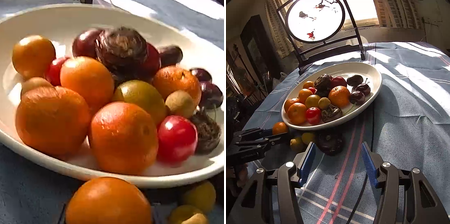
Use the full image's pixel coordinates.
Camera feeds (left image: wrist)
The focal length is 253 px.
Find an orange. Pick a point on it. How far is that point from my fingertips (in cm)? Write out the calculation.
Where the fingertips would meet: pixel (108, 214), depth ≈ 13.1 cm
Orange: pixel (109, 218), depth ≈ 9.7 cm
Forward = object depth − fingertip depth = 9.7 − 13.1 = -3.4 cm
Right of the fingertips ≈ 0.1 cm
Down from the fingertips ≈ -0.7 cm
Straight-line distance = √(forward² + right² + down²) = √((-3.4)² + 0.1² + (-0.7)²) = 3.5 cm
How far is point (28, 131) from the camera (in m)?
0.133
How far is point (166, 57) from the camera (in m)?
0.236
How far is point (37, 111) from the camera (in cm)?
13.2
